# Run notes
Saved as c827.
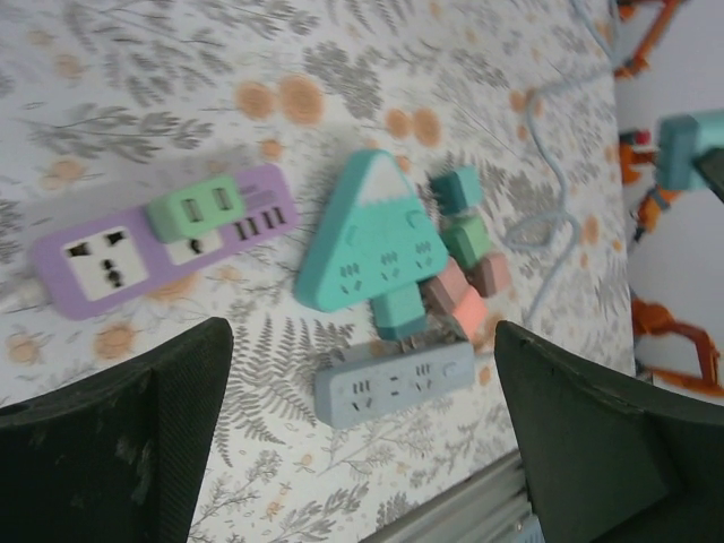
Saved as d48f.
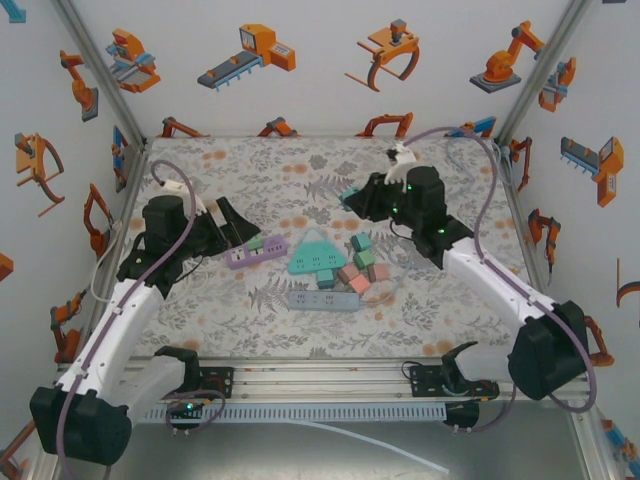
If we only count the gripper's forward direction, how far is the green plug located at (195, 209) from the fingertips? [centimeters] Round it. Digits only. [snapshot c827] 9
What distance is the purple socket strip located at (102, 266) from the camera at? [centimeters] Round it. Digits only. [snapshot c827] 25
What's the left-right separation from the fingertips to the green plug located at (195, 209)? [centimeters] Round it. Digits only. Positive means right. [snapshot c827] -9
